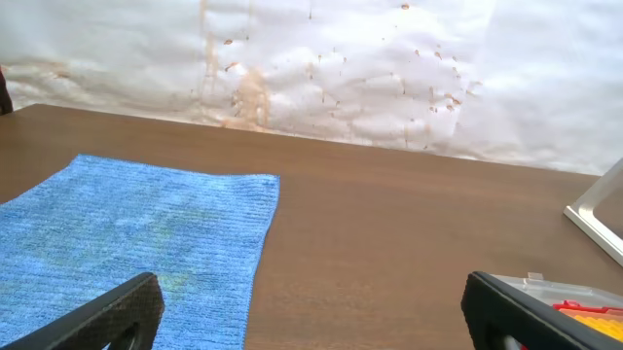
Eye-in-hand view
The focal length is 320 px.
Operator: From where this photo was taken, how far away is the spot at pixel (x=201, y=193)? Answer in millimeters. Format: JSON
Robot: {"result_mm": 418}
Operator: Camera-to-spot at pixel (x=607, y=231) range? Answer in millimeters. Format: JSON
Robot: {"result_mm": 430}
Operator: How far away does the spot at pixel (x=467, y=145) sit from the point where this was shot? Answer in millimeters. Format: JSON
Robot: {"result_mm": 620}
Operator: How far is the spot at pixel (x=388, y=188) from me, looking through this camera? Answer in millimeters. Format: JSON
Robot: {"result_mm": 494}
